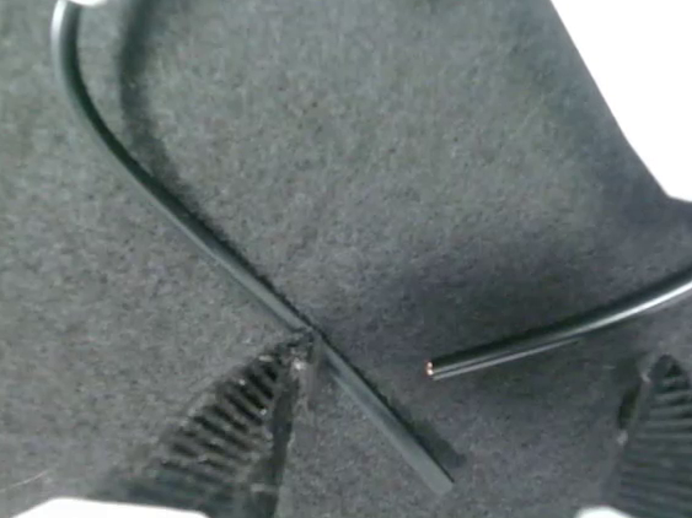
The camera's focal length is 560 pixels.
Camera distance of the surface at (498,496), in millimetres? Number only.
=> 134
Camera distance of the surface at (70,432), in millimetres? Number only.
=> 130
Camera distance of the surface at (36,437), in millimetres? Number only.
=> 131
Camera distance of the surface at (466,282), in millimetres? Number only.
=> 109
Camera distance of the surface at (28,435), in millimetres? Number only.
=> 131
Camera distance of the surface at (605,4), in millimetres? Number only.
=> 61
